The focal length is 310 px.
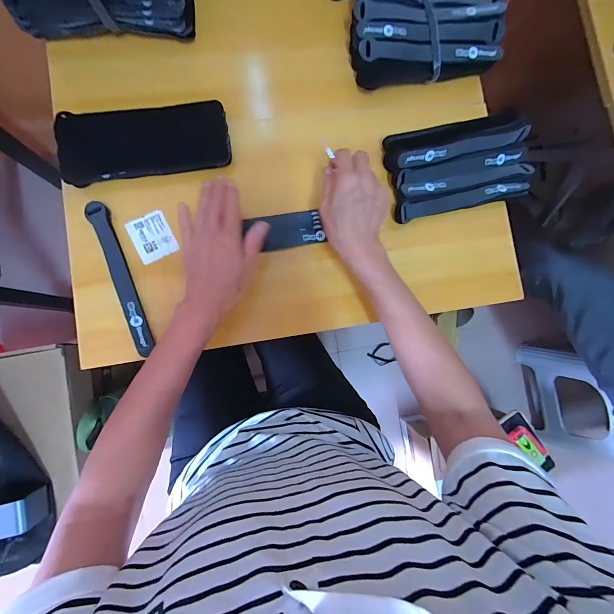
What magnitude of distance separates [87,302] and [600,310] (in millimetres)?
872

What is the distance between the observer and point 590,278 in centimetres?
59.5

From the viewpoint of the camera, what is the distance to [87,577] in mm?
215

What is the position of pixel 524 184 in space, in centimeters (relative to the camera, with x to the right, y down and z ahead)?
(30.6, -17.2, 43.5)

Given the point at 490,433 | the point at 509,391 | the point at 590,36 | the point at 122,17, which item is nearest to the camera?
the point at 490,433

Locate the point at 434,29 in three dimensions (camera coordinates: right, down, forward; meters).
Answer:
(0.173, -0.374, 0.418)

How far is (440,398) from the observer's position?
1.055 ft

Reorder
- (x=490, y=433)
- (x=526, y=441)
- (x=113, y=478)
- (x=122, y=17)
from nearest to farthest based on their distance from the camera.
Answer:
(x=113, y=478)
(x=490, y=433)
(x=122, y=17)
(x=526, y=441)

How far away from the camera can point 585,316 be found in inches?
24.18

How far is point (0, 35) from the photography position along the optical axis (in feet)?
2.210

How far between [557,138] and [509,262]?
948 mm

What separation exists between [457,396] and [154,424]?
11.89 inches

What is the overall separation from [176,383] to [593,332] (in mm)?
763

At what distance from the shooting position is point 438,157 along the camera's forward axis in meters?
0.409

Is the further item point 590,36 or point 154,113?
point 590,36

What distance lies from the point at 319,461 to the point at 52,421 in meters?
0.453

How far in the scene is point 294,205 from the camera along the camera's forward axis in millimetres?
430

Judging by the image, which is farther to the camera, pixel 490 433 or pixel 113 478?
pixel 490 433

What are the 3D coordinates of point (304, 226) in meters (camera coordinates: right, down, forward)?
(-0.004, -0.107, 0.413)

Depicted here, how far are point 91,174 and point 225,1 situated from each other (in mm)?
311

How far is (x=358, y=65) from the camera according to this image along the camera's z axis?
16.56 inches

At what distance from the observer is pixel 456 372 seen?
322 mm
